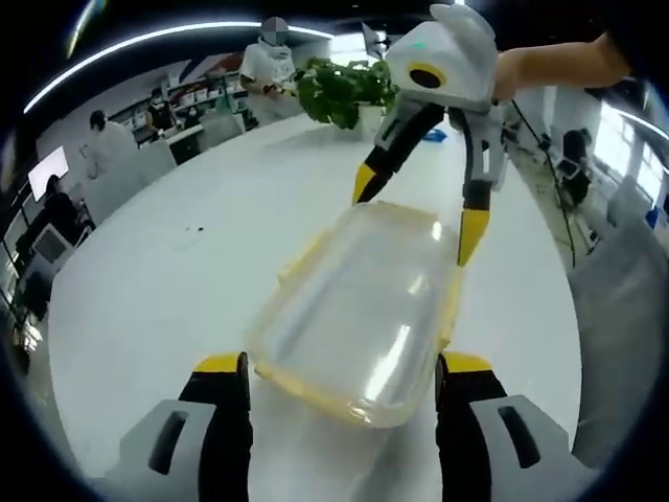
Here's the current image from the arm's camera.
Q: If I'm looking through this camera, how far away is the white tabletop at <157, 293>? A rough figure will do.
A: 0.22 m
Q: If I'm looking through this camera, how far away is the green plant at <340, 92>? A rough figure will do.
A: 0.52 m
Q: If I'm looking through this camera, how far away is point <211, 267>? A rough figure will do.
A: 0.26 m
